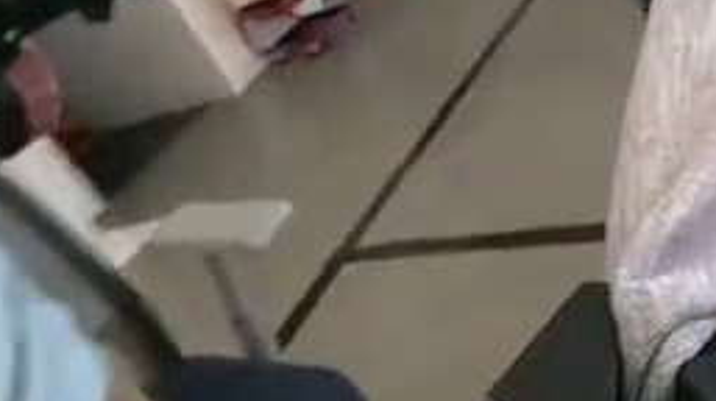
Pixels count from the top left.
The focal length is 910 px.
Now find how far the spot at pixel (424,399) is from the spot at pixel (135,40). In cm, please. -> 300 cm.
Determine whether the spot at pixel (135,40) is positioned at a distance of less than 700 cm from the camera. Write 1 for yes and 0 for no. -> 1
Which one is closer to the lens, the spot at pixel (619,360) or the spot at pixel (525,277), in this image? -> The spot at pixel (619,360).
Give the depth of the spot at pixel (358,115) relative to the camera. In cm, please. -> 367 cm.
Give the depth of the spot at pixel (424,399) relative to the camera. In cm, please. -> 207 cm.
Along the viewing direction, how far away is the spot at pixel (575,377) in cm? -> 8 cm.
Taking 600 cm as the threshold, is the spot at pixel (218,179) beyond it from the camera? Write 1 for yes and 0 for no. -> 0
